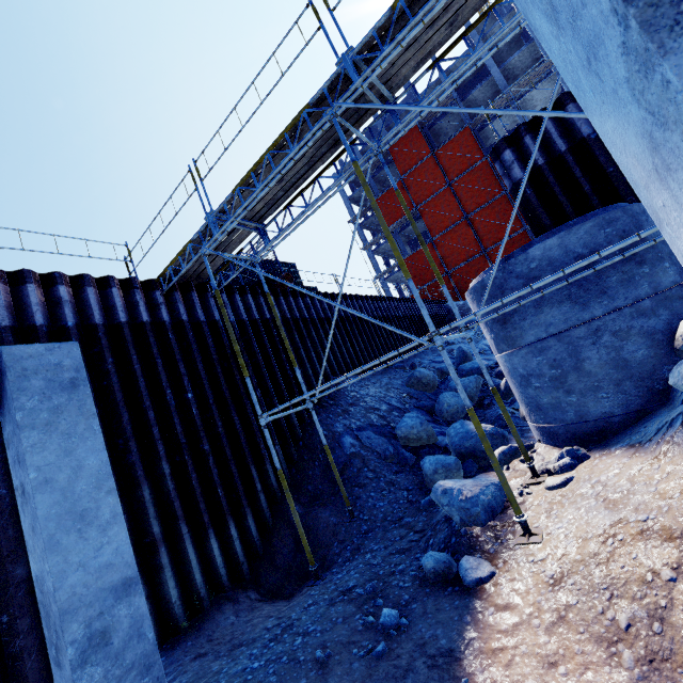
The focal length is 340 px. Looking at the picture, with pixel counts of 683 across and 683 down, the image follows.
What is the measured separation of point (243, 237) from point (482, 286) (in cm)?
591

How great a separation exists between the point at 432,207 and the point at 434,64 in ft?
107

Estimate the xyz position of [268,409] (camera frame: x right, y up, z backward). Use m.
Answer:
(-2.17, -2.01, -10.12)

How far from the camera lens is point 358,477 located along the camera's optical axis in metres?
8.87

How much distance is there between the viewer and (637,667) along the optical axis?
2.52 m

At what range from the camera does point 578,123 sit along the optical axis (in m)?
8.12

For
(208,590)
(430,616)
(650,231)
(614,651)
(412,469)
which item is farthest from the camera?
(412,469)

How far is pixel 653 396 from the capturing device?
5.11 metres

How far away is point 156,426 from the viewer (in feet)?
24.5

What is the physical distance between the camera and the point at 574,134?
8.27 meters

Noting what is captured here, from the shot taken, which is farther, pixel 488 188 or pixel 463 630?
pixel 488 188

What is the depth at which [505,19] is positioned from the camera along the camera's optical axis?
3328 centimetres

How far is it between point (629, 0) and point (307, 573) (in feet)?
29.0

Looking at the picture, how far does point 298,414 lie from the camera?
428 inches

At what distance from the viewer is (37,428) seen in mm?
3170

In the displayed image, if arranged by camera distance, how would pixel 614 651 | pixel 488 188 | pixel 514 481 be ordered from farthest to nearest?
pixel 488 188 → pixel 514 481 → pixel 614 651

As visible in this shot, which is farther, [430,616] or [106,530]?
[430,616]

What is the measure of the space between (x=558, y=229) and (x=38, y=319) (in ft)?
31.9

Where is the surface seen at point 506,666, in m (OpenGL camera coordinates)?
(1.47, -2.89, -3.04)

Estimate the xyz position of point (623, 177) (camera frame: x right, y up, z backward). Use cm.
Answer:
(645, 375, -781)

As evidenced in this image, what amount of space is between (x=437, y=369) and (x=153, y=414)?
36.1 feet

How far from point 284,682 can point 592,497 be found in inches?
168

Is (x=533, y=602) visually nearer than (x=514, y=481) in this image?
Yes
